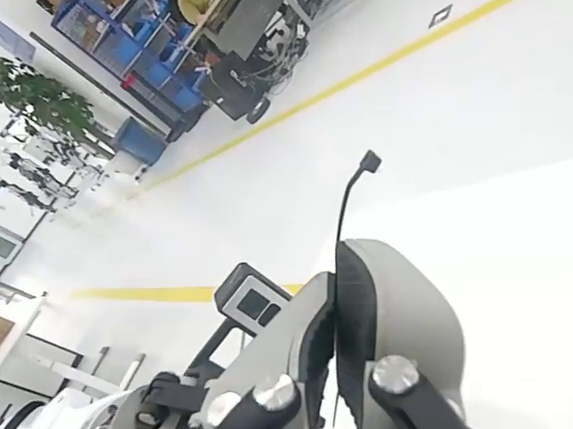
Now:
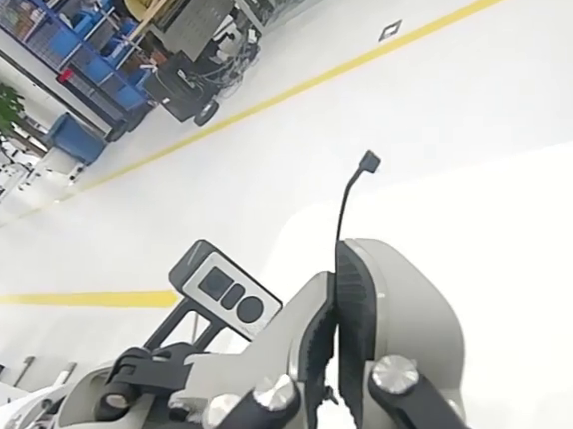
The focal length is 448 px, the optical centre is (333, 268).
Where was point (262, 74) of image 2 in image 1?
[310, 69]
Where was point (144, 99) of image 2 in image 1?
[200, 100]
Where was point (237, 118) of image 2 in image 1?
[287, 115]
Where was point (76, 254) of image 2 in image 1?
[141, 251]
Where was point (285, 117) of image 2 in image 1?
[334, 111]
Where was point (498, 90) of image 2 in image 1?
[556, 73]
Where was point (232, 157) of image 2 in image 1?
[283, 153]
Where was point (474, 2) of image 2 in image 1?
out of view
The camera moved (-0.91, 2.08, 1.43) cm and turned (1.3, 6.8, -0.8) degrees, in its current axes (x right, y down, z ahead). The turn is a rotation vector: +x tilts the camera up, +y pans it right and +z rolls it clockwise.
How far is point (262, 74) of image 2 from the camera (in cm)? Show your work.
In image 1: (310, 69)
Lens distortion: small
Without the rotation = (310, 69) rotated by (-1.3, -6.8, 0.8) degrees = (259, 78)
Parallax in y = 78 - 74 = 4 px, too small to triangulate
Estimated depth ≈ 332.2 cm
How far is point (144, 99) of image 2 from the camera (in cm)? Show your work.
In image 1: (200, 100)
Lens distortion: small
Without the rotation = (200, 100) rotated by (-1.3, -6.8, 0.8) degrees = (144, 102)
Parallax in y = 102 - 99 = 3 px, too small to triangulate
Estimated depth ≈ 464.7 cm
